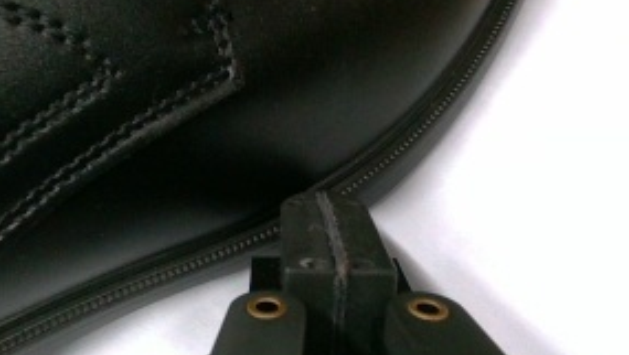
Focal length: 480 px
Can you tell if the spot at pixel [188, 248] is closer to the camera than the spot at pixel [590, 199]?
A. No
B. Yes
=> B.
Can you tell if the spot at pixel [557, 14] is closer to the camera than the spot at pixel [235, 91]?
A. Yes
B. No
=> B.
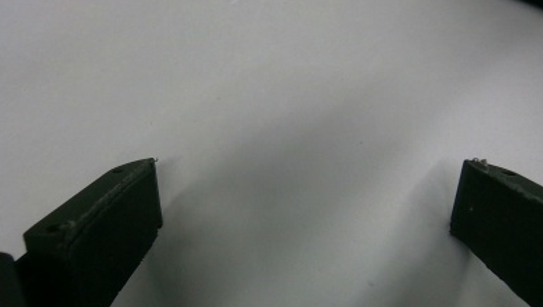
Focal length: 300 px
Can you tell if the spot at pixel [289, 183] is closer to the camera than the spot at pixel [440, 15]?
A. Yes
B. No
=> A.
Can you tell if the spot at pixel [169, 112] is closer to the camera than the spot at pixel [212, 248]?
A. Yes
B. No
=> B.
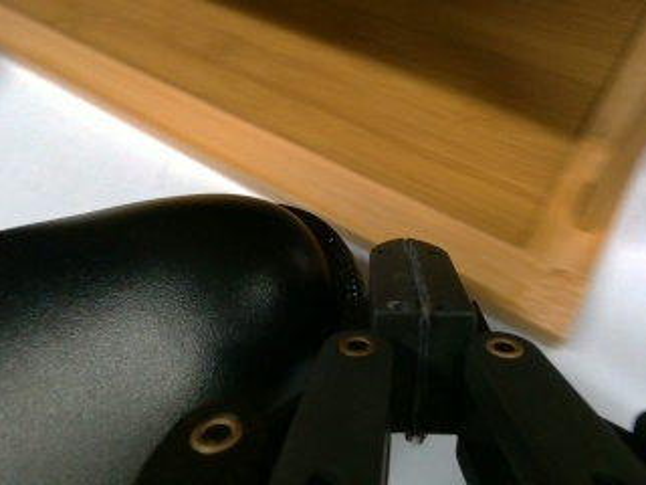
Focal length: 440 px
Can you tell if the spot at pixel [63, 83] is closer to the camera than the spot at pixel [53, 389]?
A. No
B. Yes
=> A.
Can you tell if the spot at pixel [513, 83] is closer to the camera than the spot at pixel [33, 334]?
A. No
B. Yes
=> A.
